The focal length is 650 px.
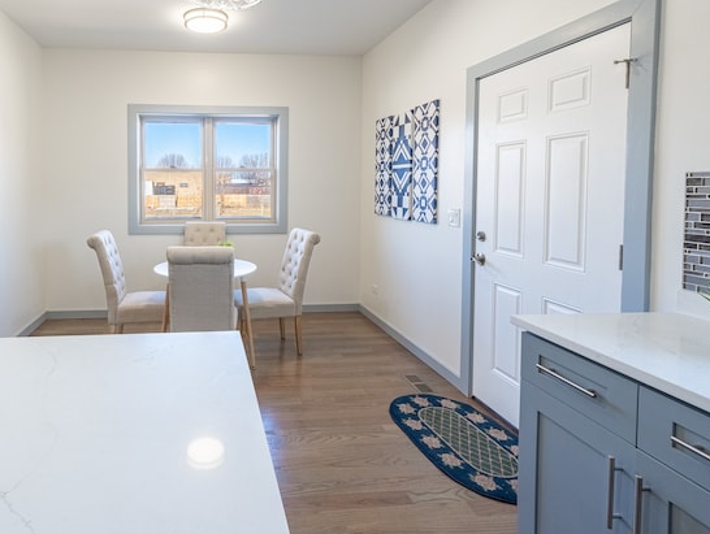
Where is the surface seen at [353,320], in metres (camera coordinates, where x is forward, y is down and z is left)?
(6.13, 0.50, 0.02)

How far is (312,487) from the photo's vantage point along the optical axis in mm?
2655

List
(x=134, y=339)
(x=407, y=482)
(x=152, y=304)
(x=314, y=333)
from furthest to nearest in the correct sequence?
(x=314, y=333) → (x=152, y=304) → (x=407, y=482) → (x=134, y=339)

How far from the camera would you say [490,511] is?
8.13 ft

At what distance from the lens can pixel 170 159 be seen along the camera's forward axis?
20.5ft

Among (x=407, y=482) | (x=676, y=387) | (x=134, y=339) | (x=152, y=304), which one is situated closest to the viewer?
(x=676, y=387)

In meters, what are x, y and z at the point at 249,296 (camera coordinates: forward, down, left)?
(4.81, 0.22, 0.79)

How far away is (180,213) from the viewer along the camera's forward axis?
20.7 ft

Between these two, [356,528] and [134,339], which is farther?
[356,528]

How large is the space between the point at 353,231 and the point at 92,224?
245cm

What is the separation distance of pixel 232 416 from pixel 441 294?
337 centimetres

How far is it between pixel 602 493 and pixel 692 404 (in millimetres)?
393

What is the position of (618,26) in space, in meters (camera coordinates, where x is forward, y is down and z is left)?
(2.44, -0.91, -0.99)

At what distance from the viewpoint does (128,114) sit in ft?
19.5

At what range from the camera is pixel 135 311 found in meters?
4.48

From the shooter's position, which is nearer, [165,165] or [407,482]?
[407,482]

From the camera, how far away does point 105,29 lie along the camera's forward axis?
5166 millimetres

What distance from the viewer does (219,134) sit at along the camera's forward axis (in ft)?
20.6

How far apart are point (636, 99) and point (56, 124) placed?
16.9ft

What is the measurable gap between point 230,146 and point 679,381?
18.2ft

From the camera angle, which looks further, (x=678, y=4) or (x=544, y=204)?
(x=544, y=204)

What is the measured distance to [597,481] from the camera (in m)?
1.56

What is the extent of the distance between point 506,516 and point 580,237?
3.81 ft
